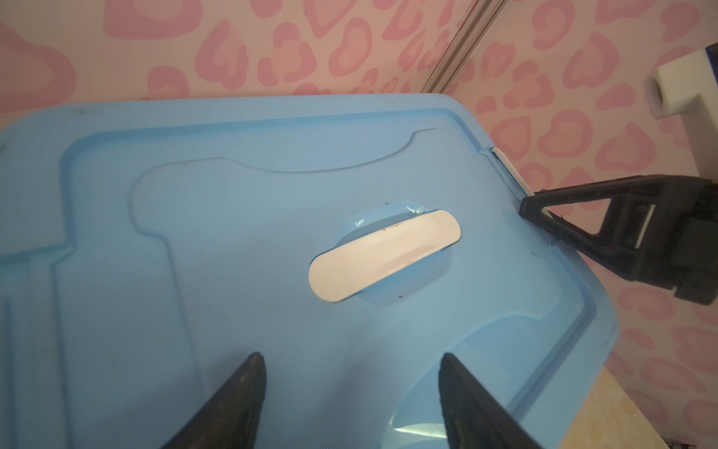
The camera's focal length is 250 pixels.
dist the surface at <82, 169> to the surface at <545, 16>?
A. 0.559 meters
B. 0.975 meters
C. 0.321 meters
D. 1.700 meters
A
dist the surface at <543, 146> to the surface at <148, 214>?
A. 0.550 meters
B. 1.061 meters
A
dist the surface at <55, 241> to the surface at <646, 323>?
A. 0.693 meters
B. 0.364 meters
A
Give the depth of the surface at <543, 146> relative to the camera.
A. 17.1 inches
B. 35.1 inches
A
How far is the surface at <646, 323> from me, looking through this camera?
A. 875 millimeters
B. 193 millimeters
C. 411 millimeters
C
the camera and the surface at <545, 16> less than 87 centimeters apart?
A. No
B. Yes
B
